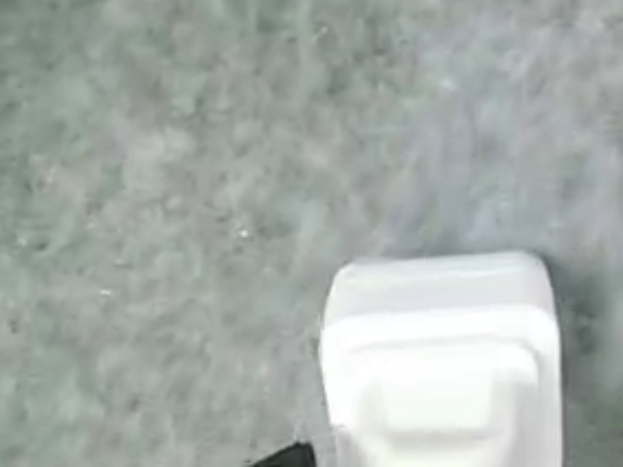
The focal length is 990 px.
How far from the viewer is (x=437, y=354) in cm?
12.3

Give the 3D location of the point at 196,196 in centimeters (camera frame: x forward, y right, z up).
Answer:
(14.4, -1.6, 0.5)

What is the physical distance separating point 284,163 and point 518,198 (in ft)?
0.111

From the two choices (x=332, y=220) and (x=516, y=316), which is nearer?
(x=516, y=316)

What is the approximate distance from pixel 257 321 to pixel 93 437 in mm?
34

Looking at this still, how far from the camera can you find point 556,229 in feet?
0.472

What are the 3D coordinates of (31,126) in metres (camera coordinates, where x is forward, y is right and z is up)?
(0.141, -0.038, 0.014)

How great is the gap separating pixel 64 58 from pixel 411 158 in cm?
4.8

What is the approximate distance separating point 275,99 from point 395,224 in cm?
2.5

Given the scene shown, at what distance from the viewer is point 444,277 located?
0.131 metres

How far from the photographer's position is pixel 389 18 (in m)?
0.134

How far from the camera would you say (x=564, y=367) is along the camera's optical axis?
0.151m

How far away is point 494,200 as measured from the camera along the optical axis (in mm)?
143

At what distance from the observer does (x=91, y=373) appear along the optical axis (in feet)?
0.513

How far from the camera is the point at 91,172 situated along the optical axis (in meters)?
0.143

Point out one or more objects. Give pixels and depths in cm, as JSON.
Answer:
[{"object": "white outlet", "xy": [435, 299], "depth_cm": 12.7}, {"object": "plug", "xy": [446, 419], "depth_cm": 12.2}]
